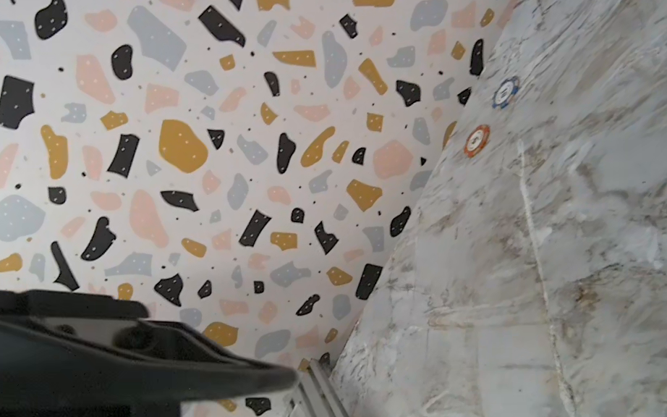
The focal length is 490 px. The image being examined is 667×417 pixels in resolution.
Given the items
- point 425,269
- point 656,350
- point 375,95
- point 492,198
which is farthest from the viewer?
point 375,95

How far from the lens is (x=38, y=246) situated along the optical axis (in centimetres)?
64.2

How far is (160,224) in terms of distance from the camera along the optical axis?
2.215 ft

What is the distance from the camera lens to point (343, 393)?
2.049 feet

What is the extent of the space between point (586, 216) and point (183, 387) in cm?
38.7

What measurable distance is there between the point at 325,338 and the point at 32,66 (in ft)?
1.629

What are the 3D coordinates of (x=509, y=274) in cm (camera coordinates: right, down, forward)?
(16.8, 6.0, 44.9)

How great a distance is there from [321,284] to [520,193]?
349mm

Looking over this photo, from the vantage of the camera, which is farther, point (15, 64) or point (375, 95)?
point (375, 95)

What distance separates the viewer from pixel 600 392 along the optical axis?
12.38 inches

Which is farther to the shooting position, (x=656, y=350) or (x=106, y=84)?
(x=106, y=84)

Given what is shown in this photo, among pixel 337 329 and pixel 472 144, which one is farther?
pixel 337 329

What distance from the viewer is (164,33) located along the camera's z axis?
2.137ft

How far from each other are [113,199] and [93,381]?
597mm

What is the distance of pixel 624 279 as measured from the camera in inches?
13.41

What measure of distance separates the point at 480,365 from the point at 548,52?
34.0 centimetres

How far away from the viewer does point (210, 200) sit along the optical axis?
2.254ft

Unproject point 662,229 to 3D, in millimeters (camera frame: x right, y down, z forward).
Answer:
(235, 15, 335)

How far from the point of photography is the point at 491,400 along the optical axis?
0.395 metres

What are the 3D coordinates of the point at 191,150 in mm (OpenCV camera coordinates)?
(-184, -66, 675)

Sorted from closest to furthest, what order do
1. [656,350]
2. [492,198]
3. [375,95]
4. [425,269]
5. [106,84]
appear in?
1. [656,350]
2. [492,198]
3. [425,269]
4. [106,84]
5. [375,95]

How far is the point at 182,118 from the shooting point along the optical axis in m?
0.667

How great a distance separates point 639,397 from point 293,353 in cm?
53.4
